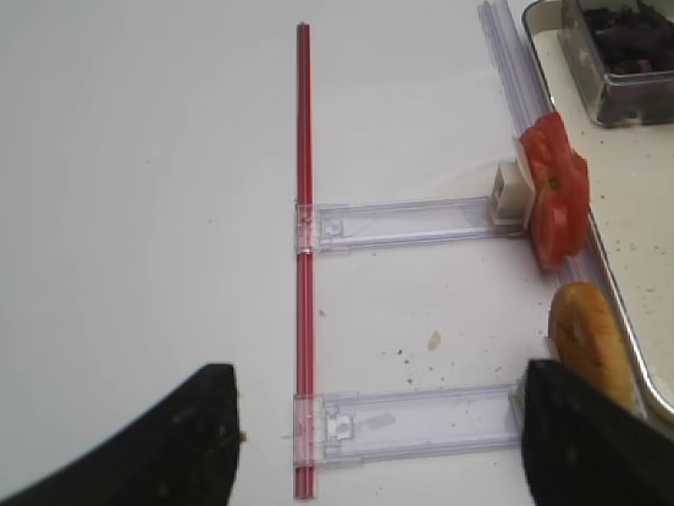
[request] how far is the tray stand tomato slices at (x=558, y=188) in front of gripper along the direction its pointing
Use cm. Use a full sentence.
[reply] The fingertips would draw level with the tray stand tomato slices at (x=558, y=188) after a forward move of 23.8 cm.
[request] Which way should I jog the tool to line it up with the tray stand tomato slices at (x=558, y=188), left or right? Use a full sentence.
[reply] The tray stand tomato slices at (x=558, y=188) is positioned to the gripper's right.
